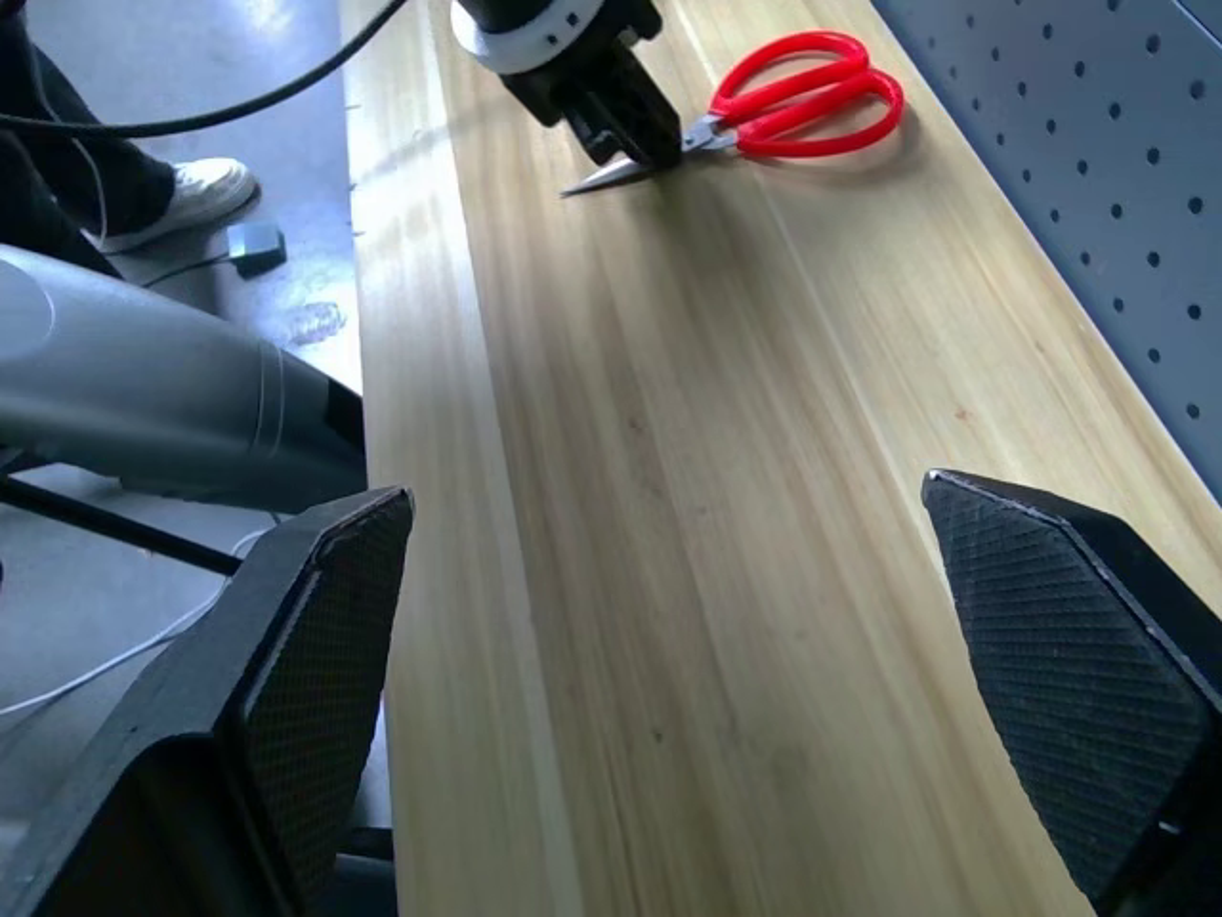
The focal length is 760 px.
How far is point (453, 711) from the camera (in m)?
0.245
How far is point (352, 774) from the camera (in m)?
0.078
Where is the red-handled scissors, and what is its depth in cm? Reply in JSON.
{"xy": [753, 123], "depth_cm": 34.9}
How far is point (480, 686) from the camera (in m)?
0.248
